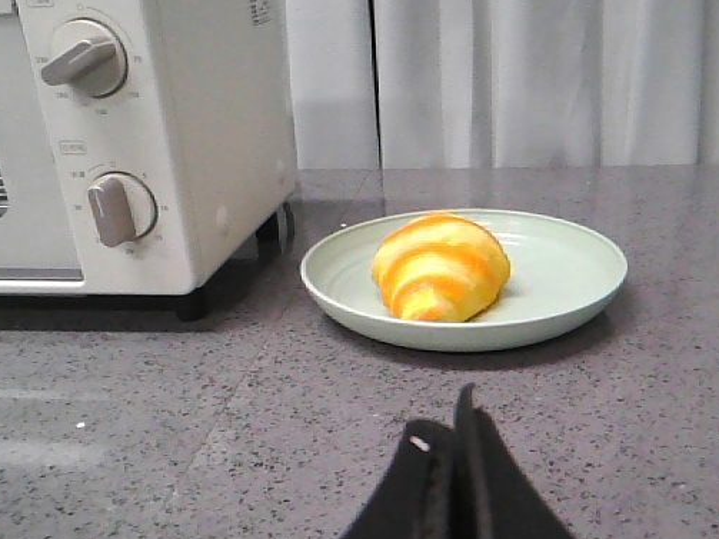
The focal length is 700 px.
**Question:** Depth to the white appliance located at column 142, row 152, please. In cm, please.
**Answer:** around 35.9 centimeters

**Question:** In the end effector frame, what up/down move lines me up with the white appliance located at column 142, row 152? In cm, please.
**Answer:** 0.5 centimeters up

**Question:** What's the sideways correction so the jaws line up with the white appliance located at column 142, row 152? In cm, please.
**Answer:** 15.4 centimeters to the left

